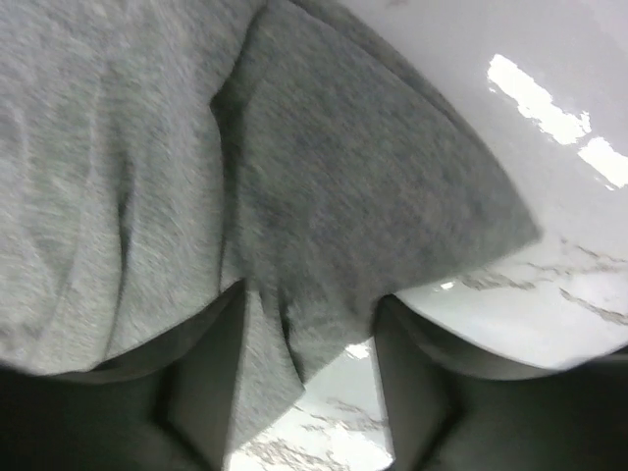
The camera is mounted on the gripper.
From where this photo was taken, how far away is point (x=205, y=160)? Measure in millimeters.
roughly 131 mm
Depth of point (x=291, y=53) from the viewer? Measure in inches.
roughly 4.6 in
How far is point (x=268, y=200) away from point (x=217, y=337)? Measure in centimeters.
roughly 5.9 cm
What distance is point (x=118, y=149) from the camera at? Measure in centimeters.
roughly 14.4 cm
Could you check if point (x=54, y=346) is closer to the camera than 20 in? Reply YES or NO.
YES
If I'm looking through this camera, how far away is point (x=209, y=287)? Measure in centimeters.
roughly 15.8 cm
